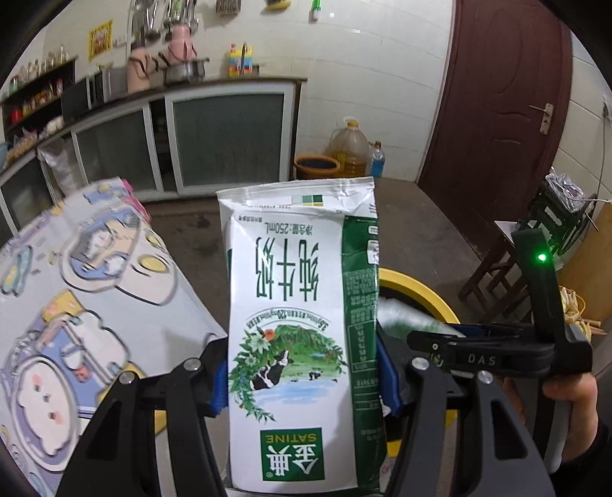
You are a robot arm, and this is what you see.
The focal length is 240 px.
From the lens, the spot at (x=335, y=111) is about 139.9 cm away.
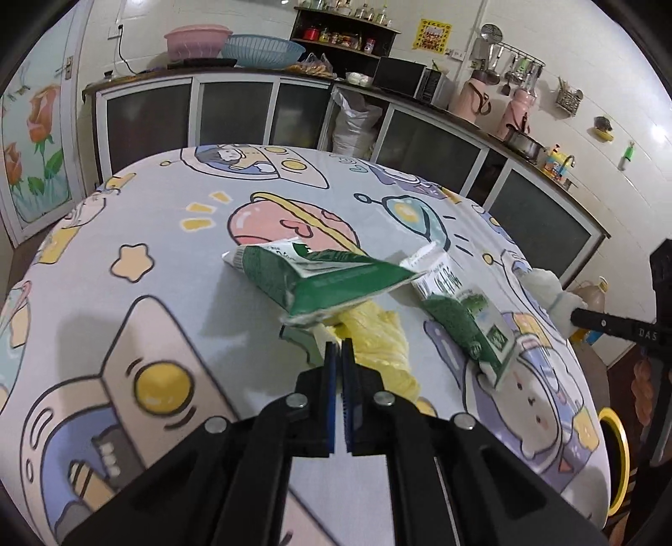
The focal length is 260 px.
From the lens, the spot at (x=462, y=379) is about 21.2 cm away.
